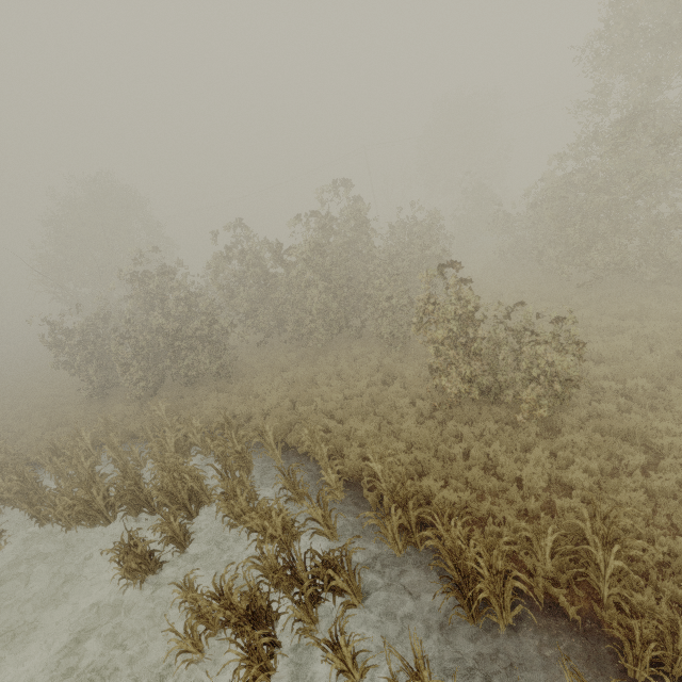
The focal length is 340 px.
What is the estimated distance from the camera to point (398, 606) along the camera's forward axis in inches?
252

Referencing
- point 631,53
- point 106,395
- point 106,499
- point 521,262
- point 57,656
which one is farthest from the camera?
point 521,262

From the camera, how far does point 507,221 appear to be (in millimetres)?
21328

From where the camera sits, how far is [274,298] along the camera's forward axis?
19.4m

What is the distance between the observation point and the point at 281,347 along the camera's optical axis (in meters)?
19.2

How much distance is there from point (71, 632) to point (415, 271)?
18.0 meters

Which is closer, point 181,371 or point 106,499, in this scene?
point 106,499

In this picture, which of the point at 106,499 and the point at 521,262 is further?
the point at 521,262

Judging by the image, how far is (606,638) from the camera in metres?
5.17

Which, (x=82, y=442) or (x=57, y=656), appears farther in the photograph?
(x=82, y=442)

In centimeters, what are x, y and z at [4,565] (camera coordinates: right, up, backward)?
(-1016, -678, -1030)

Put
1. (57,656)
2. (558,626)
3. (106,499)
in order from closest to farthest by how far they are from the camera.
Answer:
(558,626), (57,656), (106,499)

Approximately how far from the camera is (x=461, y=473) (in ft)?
27.3

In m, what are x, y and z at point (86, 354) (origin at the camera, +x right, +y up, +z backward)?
(-13.42, -0.70, -18.00)

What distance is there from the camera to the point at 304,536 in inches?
327

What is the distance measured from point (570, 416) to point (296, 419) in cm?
851

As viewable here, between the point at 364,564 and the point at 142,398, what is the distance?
49.0 feet

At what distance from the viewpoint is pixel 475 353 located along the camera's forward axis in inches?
331

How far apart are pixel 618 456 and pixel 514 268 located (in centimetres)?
1663

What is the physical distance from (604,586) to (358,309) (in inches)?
574

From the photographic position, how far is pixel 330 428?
11.7 m

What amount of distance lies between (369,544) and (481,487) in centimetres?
286
